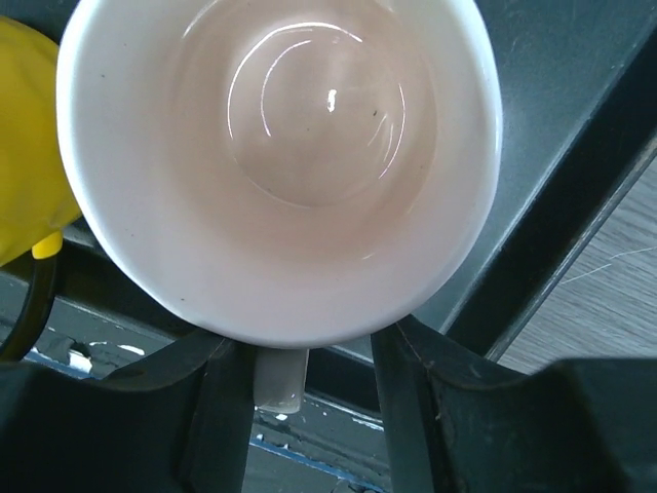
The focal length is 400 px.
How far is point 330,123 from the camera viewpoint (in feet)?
0.434

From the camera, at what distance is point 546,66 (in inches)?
5.73

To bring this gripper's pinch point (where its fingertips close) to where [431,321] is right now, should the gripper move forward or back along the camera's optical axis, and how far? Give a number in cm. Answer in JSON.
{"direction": "forward", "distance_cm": 4.2}

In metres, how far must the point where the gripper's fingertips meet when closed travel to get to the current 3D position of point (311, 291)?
0.048

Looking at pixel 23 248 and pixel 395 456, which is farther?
pixel 23 248

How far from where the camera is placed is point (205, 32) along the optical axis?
0.353ft

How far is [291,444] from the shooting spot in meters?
0.231

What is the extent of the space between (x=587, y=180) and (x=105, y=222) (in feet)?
0.517

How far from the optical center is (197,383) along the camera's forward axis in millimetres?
73

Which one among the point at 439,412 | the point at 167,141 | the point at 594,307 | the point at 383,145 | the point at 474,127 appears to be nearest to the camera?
the point at 439,412

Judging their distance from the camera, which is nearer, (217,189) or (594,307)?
(217,189)

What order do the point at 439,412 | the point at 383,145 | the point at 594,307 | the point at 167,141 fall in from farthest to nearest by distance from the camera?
the point at 594,307, the point at 383,145, the point at 167,141, the point at 439,412

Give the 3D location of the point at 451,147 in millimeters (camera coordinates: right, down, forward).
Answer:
(30, -25, 95)

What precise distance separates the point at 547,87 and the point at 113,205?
0.152m

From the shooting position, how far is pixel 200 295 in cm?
9.6

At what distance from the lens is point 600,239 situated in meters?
0.170

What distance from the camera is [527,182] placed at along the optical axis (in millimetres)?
163

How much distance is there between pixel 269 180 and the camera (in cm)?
13.7

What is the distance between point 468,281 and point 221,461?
13.4 centimetres

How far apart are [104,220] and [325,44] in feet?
0.282

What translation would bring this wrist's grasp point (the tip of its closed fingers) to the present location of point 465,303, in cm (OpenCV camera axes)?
(6.8, 0.6, 3.5)

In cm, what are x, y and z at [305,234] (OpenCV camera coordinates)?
(-0.5, -0.5, 12.1)

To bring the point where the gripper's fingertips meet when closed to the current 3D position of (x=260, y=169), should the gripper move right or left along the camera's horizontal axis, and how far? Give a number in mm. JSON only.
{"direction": "left", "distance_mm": 19}

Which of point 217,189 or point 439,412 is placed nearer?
point 439,412

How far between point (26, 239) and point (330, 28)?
0.121m

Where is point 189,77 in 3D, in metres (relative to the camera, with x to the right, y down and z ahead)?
(-0.037, -0.048, 0.110)

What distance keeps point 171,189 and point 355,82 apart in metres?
0.067
